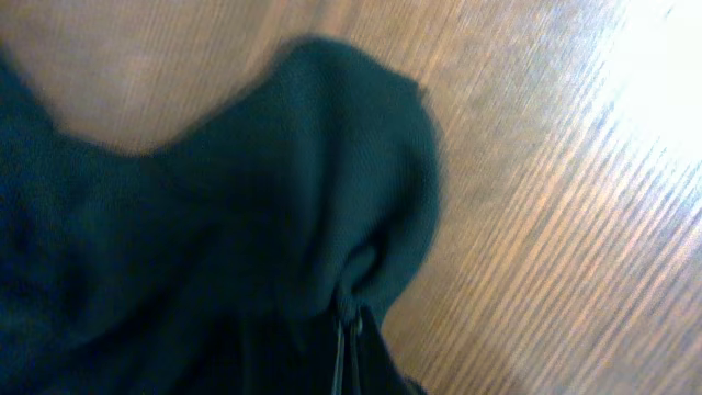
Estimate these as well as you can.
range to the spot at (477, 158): 9.7cm
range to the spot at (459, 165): 9.9cm
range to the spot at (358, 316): 8.5cm
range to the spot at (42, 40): 13.3cm
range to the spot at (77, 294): 13.4cm
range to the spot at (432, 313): 10.5cm
